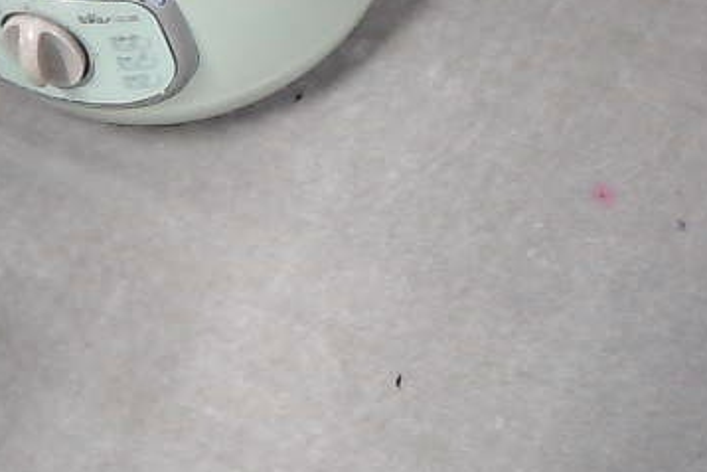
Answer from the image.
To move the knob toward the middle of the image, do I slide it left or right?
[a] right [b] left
a
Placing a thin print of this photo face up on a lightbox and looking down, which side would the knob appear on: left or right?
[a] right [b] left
b
